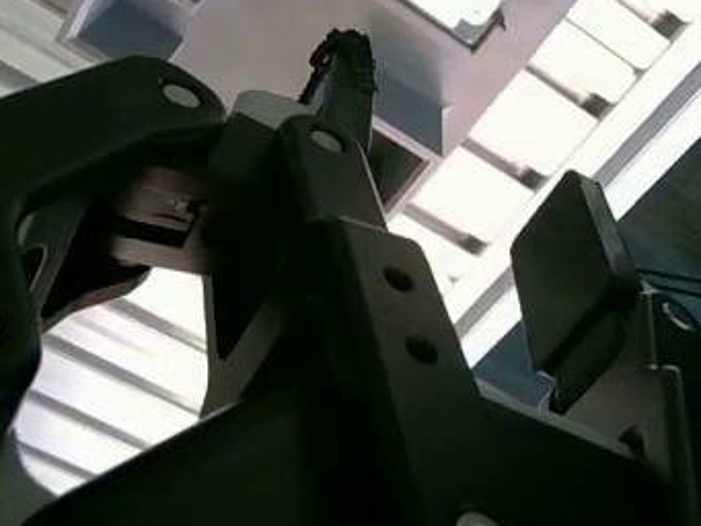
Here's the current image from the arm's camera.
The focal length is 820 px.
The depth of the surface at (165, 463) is 7.1 centimeters.
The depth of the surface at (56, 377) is 41.1 centimeters.
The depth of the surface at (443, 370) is 8.3 centimeters.
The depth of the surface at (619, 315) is 12.8 centimeters.
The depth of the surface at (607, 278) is 13.0 centimeters.
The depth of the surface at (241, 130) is 11.7 centimeters.
